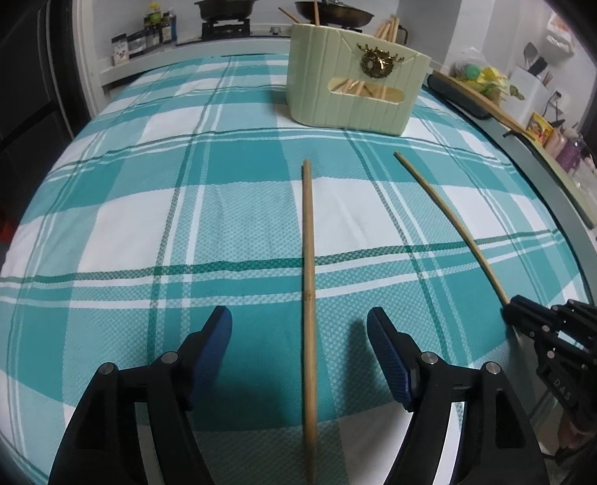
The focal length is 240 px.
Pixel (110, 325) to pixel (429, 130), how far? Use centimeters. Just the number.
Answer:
45.6
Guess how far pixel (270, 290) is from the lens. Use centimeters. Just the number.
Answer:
13.4
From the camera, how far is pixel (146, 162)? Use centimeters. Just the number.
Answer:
19.5
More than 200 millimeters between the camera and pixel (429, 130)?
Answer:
Yes
